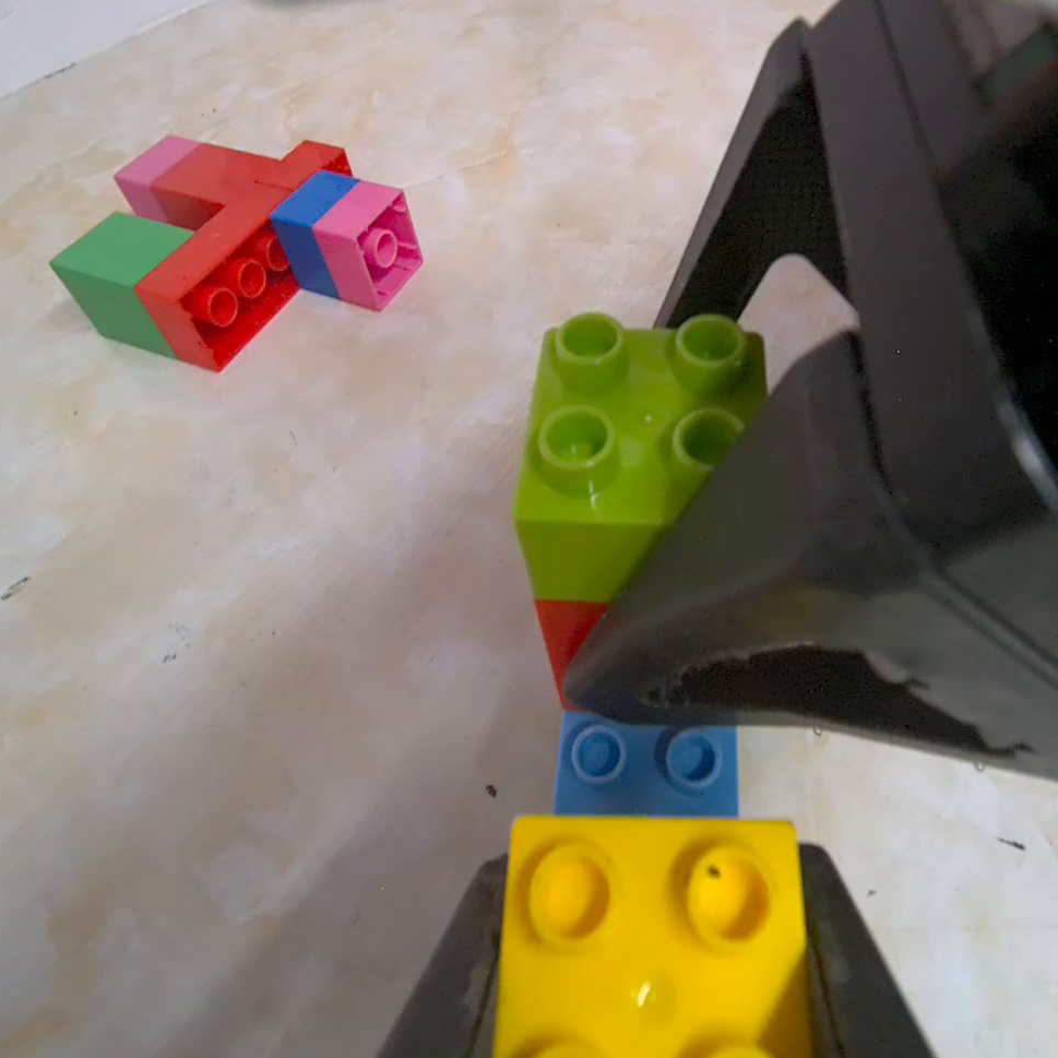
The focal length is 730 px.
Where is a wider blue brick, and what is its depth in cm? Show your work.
Location: (626, 768)
Endpoints: (558, 763), (737, 766)
Apparent span = √((737 − 558)² + (766 − 763)²) = 179 px
Real span ≈ 3.0 cm
Depth = focal length × real span ÷ apparent span = 730 × 3.0 ÷ 179 = 12.2 cm
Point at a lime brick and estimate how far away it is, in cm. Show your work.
Location: (648, 399)
Endpoints: (615, 593), (660, 329)
Apparent span = √((660 − 615)² + (593 − 329)²) = 268 px
Real span ≈ 3.3 cm
Depth = focal length × real span ÷ apparent span = 730 × 3.3 ÷ 268 = 9.0 cm
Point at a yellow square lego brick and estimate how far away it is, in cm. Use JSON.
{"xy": [655, 1031], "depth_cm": 7.1}
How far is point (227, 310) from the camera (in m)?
0.266
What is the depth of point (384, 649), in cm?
20.2
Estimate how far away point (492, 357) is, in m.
0.269
